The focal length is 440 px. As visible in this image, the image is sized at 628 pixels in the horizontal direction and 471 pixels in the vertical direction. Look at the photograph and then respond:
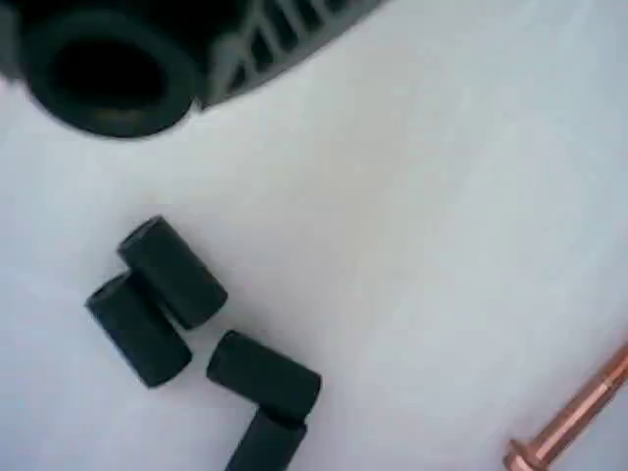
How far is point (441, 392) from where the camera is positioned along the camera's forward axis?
28.6cm

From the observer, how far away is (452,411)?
282mm

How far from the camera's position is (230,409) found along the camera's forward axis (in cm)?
28.8

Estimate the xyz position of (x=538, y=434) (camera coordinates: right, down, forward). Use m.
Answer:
(0.141, 0.127, 0.275)

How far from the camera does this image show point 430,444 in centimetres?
27.7

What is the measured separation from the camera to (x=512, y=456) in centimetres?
27.0

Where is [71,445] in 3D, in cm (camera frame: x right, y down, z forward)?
(-15.2, 13.9, 28.6)

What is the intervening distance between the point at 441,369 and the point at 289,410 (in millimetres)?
101

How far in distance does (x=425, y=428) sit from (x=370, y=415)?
3.5cm

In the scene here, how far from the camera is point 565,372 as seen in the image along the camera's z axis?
0.936 ft

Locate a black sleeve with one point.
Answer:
(175, 273)

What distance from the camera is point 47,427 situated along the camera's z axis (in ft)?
0.950

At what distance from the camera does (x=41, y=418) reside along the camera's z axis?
0.291 metres
